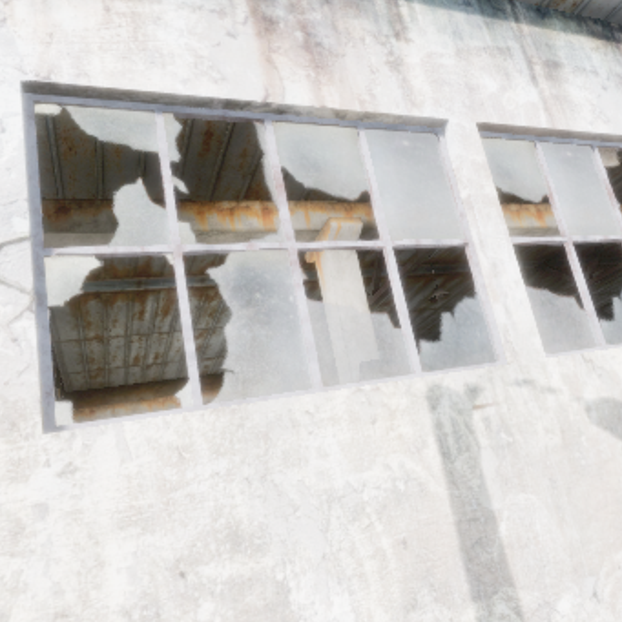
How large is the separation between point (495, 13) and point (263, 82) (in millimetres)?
3339

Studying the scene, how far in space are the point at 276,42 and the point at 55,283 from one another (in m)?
9.47

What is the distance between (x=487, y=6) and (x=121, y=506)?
6559 mm

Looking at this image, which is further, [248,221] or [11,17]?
[248,221]

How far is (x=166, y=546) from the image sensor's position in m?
3.90

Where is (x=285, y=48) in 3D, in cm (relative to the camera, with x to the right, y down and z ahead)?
(-20, -247, 560)

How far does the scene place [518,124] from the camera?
6.24 meters

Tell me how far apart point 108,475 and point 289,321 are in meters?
14.9

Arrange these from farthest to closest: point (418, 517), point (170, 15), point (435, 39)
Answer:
point (435, 39)
point (170, 15)
point (418, 517)

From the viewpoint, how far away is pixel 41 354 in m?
4.26

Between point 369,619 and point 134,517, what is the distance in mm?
1738

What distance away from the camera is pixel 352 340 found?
8002 mm

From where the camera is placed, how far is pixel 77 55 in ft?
16.2

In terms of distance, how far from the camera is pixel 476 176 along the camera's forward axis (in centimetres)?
579

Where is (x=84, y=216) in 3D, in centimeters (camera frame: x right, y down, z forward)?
(-264, -114, 758)

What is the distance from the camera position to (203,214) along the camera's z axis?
316 inches

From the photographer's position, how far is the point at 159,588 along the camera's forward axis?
381 centimetres

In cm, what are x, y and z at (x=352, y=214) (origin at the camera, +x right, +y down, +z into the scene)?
(68, -144, 871)

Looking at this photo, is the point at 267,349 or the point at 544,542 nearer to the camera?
the point at 544,542

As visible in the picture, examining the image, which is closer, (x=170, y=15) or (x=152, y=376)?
(x=170, y=15)

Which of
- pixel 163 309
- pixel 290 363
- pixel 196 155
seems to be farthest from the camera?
pixel 290 363

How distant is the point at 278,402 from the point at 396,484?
1.11 m

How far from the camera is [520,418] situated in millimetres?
4952
